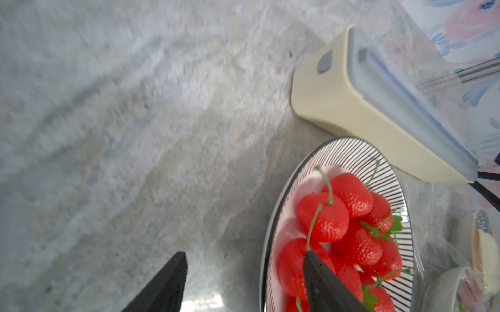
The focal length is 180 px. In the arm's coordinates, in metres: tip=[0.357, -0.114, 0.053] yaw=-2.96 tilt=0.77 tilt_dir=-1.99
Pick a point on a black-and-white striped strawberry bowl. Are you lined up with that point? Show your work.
Black-and-white striped strawberry bowl: at (342, 155)
Spot straight below the gripper: (222, 239)
Offset right in the image: about 0.108 m
Offset up in the image: about 0.062 m
Image right, in the arm's axes = (cos(yaw), sin(yaw)) = (cos(-2.96), sin(-2.96)) = (-0.984, -0.181)
Image up, in the arm's axes = (-sin(yaw), cos(yaw)) = (0.181, -0.984)
Move = offset right * image right + offset up * image up = 0.108 * (-0.984, -0.181) + 0.062 * (0.181, -0.984) = (-0.095, -0.081) m
Goal = tip + move = (0.357, -0.114) + (-0.095, -0.081) = (0.262, -0.195) m
Length of the move = sqrt((-0.095)^2 + (-0.081)^2) = 0.125 m
Lined up (within 0.02 m)? 0.125 >= 0.02, so no
